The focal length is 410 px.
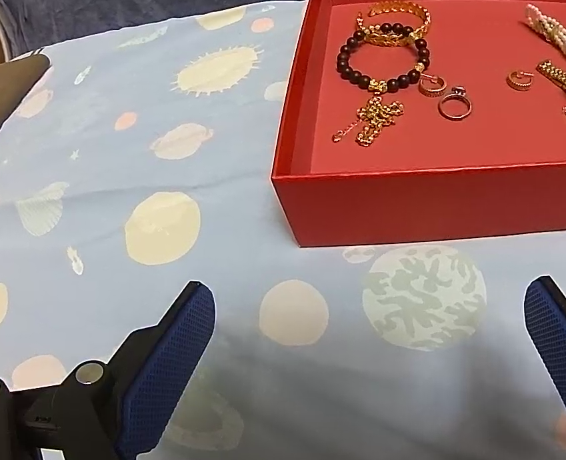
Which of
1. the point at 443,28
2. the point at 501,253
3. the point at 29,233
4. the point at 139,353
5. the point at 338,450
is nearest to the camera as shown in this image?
the point at 139,353

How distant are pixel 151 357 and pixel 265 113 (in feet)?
0.62

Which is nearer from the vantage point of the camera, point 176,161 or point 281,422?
point 281,422

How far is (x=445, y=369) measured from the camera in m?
0.14

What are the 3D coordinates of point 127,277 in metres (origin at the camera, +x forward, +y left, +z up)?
(0.203, 0.081, -0.026)

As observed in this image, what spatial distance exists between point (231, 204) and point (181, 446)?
0.12m

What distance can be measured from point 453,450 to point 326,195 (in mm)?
108

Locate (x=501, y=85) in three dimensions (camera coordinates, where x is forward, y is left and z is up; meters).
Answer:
(0.221, -0.135, 0.090)

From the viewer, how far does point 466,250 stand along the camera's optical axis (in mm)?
169

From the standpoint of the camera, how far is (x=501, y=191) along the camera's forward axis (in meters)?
0.14

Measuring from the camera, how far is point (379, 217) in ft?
0.54

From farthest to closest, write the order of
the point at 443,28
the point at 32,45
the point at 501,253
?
1. the point at 32,45
2. the point at 443,28
3. the point at 501,253

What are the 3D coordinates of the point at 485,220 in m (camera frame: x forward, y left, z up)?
(0.158, -0.084, 0.003)

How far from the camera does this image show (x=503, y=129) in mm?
202

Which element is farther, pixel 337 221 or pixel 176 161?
pixel 176 161

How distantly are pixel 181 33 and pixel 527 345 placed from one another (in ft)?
1.14

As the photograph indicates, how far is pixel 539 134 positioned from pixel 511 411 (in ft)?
0.50

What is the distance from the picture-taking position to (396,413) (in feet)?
0.46

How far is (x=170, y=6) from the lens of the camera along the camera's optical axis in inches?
29.78

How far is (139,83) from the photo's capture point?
0.995 ft

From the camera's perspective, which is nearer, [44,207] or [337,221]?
[337,221]

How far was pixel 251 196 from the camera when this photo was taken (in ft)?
0.70

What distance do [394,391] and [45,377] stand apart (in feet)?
0.56
